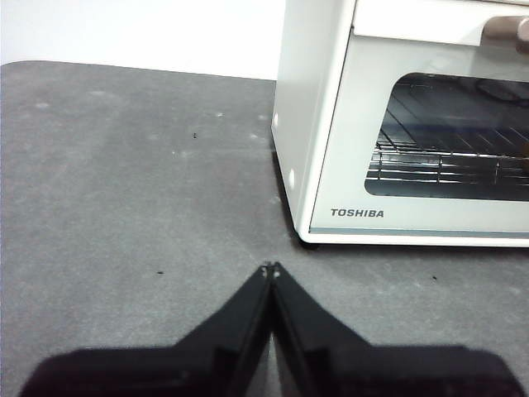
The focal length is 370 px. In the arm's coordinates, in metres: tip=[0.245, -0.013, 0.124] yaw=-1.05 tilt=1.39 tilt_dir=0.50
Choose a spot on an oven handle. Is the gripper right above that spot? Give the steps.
Oven handle: pixel (502, 31)
Spot straight below the gripper: below the image
Gap right in the image ≈ 0.113 m
Gap up in the image ≈ 0.122 m
Image right, in the arm's axes = (cos(yaw), sin(yaw)) = (cos(-1.05), sin(-1.05)) = (0.498, -0.867)
Image up, in the arm's axes = (-sin(yaw), cos(yaw)) = (0.867, 0.498)
Move = gap right × image right + gap up × image up = 0.113 × (0.498, -0.867) + 0.122 × (0.867, 0.498) = (0.162, -0.037) m
New position = tip + move = (0.245, -0.013) + (0.162, -0.037) = (0.407, -0.050) m
Length of the move = √(0.162² + (-0.037)²) = 0.166 m
Lined up (within 0.02 m)? 0.166 ≥ 0.02, so no
